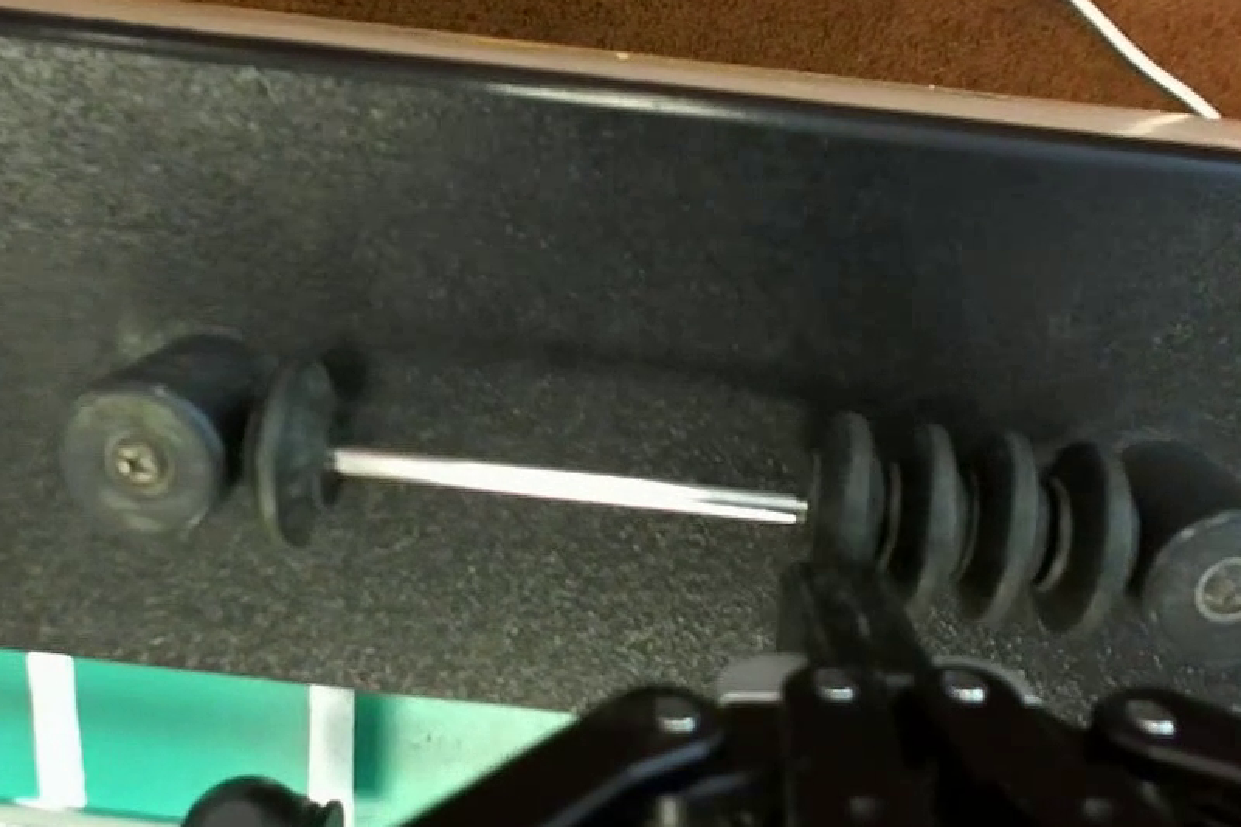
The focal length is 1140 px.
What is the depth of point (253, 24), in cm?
18.9
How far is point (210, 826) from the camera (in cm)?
26.0
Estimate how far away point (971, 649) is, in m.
0.215
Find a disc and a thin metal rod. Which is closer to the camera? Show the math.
Disc: pixel (1092, 559), depth ≈ 17.4 cm
Thin metal rod: pixel (596, 489), depth ≈ 19.7 cm
Compare the depths: 17.4 < 19.7
Closer to the camera: disc
